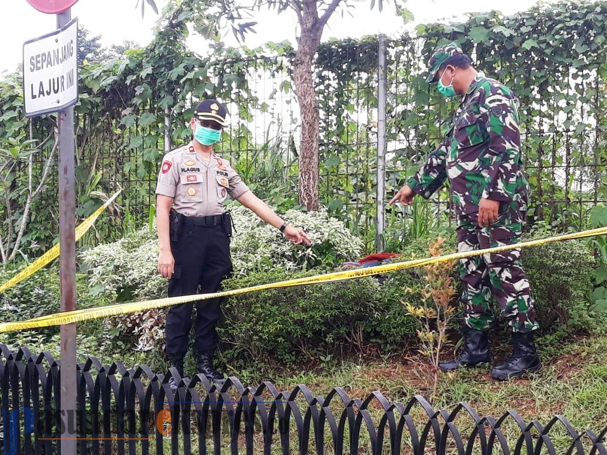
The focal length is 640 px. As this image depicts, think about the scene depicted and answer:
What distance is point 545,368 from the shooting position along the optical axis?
378 cm

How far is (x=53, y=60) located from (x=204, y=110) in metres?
1.78

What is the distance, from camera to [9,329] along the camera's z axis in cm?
247

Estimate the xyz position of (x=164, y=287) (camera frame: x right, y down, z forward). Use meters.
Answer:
(-0.98, 0.43, 4.49)

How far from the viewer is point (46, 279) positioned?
585 centimetres

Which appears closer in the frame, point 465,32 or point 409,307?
point 409,307

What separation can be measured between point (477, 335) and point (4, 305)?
12.0 ft

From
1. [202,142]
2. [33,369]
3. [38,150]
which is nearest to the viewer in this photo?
[33,369]

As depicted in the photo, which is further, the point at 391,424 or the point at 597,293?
the point at 597,293

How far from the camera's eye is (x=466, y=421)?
3.14 metres

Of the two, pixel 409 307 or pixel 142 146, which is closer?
pixel 409 307

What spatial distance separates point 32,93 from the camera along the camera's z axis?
2.33 m

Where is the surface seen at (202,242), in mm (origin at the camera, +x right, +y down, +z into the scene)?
(-625, 93, 3943)

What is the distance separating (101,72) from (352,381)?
17.6 ft

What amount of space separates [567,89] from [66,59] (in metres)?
4.56

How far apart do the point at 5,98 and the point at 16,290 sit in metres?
3.75

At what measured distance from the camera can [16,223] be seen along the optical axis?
811 centimetres

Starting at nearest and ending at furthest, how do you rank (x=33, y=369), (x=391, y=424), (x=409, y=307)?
(x=391, y=424), (x=33, y=369), (x=409, y=307)

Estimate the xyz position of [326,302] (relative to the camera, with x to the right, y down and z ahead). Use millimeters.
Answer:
(147, 487, 4137)

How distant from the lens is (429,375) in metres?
3.79

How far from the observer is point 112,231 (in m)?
7.64

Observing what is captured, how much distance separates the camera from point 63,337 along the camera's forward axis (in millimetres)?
2301

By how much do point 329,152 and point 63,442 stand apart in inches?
176
